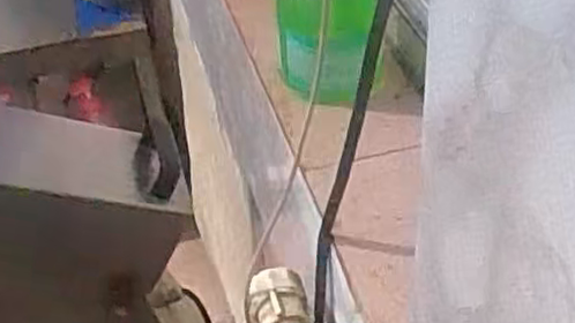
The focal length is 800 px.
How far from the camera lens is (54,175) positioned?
0.814m

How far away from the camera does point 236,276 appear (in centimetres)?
184.0

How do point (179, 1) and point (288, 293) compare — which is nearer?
point (288, 293)

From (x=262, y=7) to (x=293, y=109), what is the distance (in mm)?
169

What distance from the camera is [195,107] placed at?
5.647ft

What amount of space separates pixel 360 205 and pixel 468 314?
25.3 centimetres

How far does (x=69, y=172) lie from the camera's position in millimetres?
824

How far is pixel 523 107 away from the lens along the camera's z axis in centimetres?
20.7

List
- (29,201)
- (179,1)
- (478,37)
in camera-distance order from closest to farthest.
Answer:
(478,37), (29,201), (179,1)

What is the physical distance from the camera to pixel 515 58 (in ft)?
0.666

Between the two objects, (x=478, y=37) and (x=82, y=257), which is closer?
(x=478, y=37)

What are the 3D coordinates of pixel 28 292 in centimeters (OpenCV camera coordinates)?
(-27.4, 13.8, 88.3)

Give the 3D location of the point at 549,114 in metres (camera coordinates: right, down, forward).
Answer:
(0.065, -0.012, 0.197)

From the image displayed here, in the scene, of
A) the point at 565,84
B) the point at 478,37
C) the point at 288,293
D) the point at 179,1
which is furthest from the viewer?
the point at 179,1

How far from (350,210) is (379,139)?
0.234 feet

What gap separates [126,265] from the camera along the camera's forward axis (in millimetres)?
878

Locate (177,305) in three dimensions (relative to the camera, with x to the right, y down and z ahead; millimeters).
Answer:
(-141, 185, 1066)

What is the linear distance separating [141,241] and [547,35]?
719 mm

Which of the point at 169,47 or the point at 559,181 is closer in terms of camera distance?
the point at 559,181

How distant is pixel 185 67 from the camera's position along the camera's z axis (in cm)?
168.2

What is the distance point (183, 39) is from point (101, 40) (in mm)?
160

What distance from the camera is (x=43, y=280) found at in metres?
0.877
